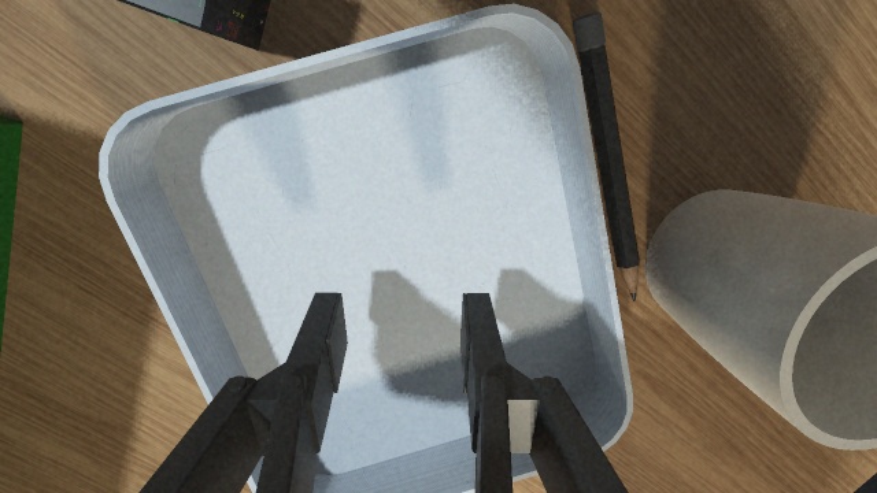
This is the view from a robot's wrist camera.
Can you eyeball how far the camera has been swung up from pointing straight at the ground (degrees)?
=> 18°
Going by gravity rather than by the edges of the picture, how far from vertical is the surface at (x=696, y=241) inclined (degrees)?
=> 4°
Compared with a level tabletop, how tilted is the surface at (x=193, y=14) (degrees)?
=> 0°
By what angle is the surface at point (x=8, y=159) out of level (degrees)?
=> 90°
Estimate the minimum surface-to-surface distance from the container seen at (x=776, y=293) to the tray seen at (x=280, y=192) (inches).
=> 1.0 inches
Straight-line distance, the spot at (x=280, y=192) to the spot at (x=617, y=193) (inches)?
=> 5.4 inches
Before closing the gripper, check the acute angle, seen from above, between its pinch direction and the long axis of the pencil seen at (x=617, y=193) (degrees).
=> 73°
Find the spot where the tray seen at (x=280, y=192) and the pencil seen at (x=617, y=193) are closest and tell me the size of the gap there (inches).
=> 0.5 inches
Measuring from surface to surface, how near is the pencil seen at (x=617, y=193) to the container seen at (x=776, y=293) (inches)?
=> 0.2 inches
